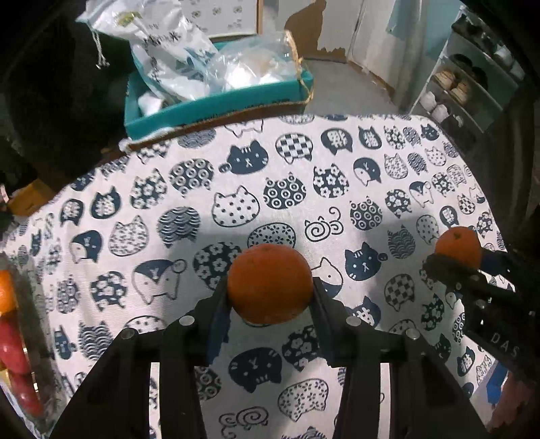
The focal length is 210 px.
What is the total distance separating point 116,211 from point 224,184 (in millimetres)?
111

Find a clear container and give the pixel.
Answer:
(31, 338)

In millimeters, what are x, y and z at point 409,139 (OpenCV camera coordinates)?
(206, -130, 232)

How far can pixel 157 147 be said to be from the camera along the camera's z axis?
0.179m

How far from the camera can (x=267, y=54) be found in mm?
281

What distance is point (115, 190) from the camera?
6.42 inches

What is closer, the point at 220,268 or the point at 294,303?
the point at 294,303

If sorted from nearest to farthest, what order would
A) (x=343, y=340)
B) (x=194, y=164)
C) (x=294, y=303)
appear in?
(x=343, y=340) < (x=294, y=303) < (x=194, y=164)

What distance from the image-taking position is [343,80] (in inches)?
41.28

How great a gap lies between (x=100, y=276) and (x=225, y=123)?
0.999ft

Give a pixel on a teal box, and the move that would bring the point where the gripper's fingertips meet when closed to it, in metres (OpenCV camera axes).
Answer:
(215,104), offset (-0.084, -0.233, 0.153)

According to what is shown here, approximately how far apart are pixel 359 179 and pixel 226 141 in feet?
0.474

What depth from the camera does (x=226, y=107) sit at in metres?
0.298

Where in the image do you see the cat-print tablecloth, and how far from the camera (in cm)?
(236, 189), 18.5 cm

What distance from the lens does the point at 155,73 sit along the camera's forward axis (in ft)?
0.846

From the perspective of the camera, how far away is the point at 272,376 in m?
0.130

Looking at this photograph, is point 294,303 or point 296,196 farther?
point 296,196

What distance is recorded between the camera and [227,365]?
0.426 ft

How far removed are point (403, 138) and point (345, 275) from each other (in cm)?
22.1

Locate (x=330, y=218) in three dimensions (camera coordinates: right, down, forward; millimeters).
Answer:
(58, -9, 188)
